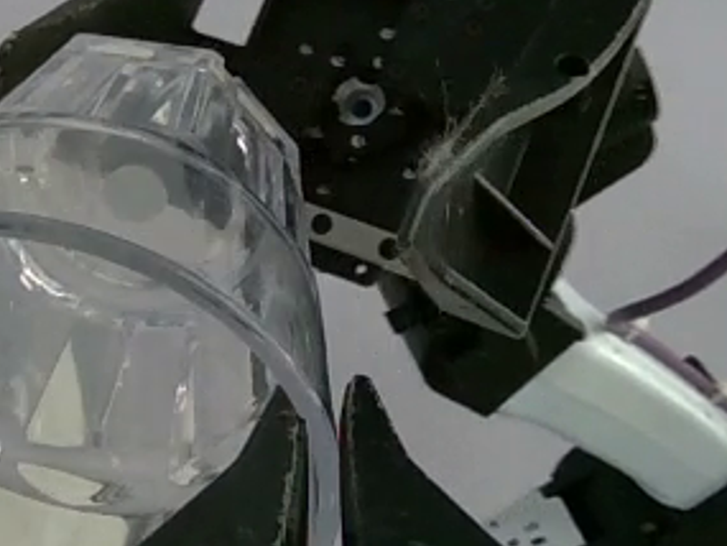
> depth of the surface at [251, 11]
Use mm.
809 mm
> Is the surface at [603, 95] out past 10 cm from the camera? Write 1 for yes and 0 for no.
1
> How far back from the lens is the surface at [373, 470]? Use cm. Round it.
11 cm
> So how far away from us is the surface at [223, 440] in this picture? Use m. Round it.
0.17 m
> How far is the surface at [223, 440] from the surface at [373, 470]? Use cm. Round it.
7 cm
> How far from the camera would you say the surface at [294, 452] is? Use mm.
112 mm
